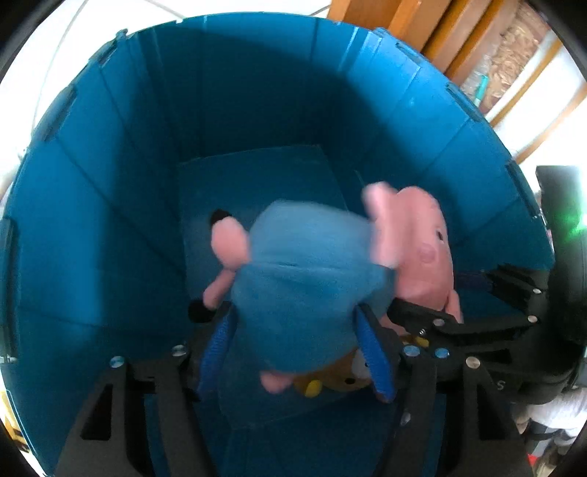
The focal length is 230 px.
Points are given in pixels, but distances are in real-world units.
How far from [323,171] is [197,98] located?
0.28 metres

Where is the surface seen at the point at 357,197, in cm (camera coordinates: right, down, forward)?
(11.2, -8.8, 37.4)

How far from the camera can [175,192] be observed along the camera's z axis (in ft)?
1.12

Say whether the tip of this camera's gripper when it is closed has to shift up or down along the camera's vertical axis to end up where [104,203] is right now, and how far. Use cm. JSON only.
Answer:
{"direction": "up", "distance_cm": 7.3}

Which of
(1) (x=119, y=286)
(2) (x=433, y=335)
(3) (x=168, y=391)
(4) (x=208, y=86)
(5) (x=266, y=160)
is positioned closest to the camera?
(3) (x=168, y=391)

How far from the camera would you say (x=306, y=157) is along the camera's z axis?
438 mm

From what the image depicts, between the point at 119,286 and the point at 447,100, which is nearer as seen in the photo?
the point at 119,286

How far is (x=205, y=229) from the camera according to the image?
348 millimetres

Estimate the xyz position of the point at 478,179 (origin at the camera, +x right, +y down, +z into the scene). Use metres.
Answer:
(0.193, -0.071, 0.168)

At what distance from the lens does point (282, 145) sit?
0.44 meters

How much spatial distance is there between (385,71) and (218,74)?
250 millimetres

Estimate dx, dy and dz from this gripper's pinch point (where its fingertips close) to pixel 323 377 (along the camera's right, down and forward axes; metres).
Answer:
(0.036, 0.117, 0.101)

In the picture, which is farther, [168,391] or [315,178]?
[315,178]

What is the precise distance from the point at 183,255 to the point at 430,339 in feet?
1.10

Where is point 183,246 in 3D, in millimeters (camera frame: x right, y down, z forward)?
(-175, -2, 330)

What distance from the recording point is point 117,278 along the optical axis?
0.483 ft

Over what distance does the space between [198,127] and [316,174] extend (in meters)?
0.24

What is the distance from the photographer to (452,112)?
17.0 centimetres

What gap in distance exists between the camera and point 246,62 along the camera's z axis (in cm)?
25.1

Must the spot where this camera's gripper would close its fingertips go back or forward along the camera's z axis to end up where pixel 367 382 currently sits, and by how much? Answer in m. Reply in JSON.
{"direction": "forward", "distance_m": 0.096}

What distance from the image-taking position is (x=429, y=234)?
13.8 centimetres

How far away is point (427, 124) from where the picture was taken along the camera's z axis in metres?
0.21

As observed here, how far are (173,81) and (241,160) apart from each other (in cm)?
20.7

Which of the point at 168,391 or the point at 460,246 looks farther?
the point at 460,246

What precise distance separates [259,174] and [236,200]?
0.232 feet

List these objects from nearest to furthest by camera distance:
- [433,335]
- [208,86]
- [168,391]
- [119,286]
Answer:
1. [168,391]
2. [433,335]
3. [119,286]
4. [208,86]

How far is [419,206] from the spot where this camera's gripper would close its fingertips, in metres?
0.12
